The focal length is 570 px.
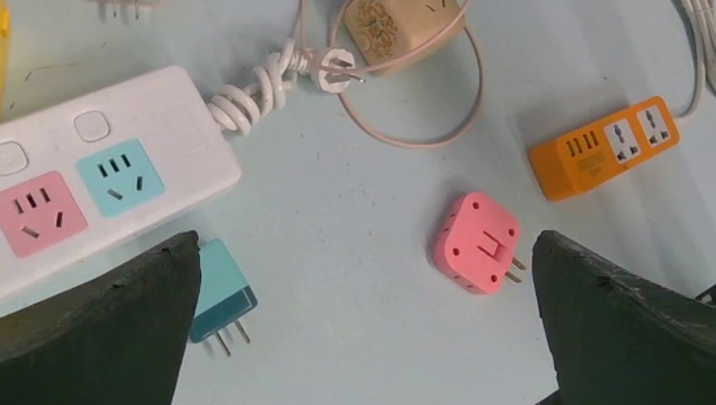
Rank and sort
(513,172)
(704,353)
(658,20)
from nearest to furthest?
(704,353) < (513,172) < (658,20)

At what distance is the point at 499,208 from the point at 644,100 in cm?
24.4

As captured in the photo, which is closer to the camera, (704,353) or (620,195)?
(704,353)

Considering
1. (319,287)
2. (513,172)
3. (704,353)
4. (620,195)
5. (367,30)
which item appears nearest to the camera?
(704,353)

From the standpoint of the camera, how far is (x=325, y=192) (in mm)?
380

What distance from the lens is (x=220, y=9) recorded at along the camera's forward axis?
37.6 centimetres

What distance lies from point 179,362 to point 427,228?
0.288 meters

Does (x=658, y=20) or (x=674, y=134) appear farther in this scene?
(x=658, y=20)

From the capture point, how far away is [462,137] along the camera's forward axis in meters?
0.440

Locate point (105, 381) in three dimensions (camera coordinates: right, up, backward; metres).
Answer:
(-0.043, -0.031, -0.098)

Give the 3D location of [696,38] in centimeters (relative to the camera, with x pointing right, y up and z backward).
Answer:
(37.3, 18.0, -60.2)

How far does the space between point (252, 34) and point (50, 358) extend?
0.330m

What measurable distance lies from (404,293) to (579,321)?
0.908ft

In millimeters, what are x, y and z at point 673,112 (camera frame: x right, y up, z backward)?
(323, 92, -566)

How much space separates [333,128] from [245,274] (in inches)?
4.64

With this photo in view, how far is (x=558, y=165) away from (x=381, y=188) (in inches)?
5.90

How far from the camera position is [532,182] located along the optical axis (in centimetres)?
46.2

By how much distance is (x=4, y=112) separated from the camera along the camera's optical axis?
30.9cm

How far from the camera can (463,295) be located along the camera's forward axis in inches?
16.12

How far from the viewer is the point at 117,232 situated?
0.292 metres

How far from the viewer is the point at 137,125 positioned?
0.307m

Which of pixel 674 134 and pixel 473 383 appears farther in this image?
pixel 674 134

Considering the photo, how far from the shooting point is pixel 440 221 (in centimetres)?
41.4
